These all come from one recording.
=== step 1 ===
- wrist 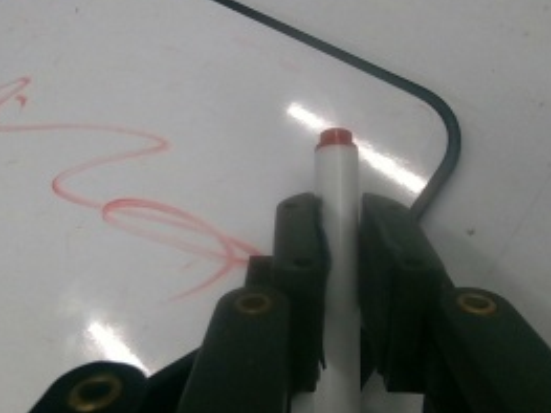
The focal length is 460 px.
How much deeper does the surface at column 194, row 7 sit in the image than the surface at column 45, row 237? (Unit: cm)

2cm.

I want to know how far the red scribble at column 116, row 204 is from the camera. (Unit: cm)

14cm.

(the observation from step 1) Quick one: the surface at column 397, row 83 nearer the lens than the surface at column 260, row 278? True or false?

False.

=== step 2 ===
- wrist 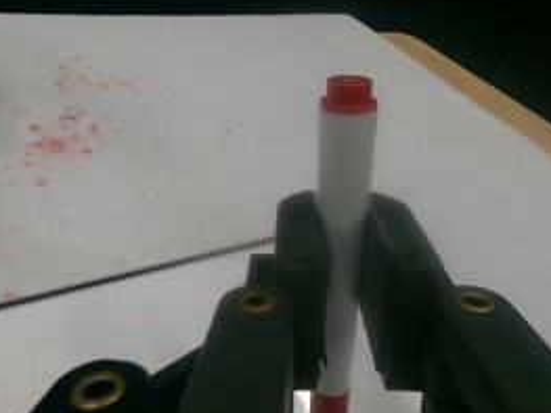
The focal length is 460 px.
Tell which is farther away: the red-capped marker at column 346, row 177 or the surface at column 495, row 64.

The surface at column 495, row 64.

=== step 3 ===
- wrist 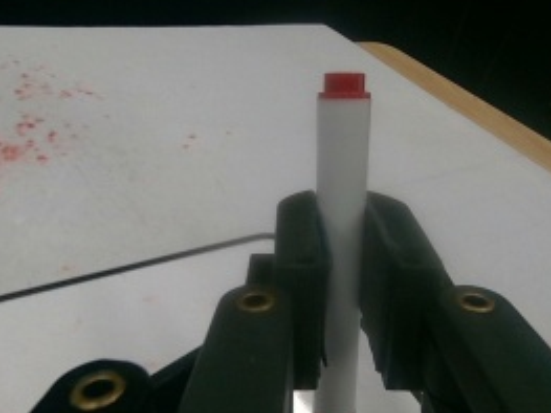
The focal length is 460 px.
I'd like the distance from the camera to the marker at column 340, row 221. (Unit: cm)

9cm.

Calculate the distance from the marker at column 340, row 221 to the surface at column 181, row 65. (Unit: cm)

31cm.

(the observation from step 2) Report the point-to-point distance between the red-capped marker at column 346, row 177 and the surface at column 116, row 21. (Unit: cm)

36cm.

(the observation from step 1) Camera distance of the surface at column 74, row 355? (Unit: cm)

13cm.

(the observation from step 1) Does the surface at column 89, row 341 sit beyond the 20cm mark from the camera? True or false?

False.

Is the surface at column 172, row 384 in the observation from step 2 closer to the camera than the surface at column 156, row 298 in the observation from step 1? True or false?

True.

